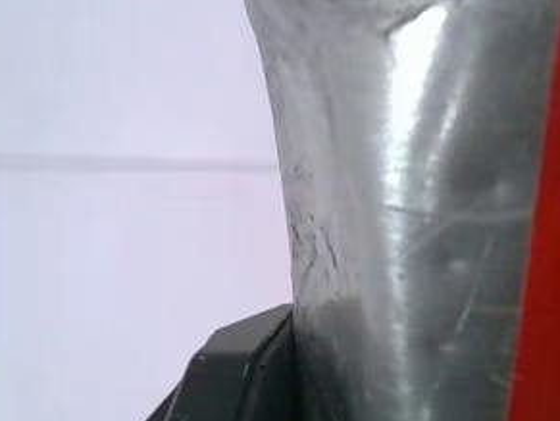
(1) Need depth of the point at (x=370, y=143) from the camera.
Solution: about 61 mm
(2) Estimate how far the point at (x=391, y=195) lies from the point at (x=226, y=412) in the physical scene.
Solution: about 28 mm
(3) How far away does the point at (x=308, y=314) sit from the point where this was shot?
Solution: about 75 mm
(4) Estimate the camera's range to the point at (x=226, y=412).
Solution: about 72 mm
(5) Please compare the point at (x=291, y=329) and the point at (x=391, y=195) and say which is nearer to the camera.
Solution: the point at (x=391, y=195)
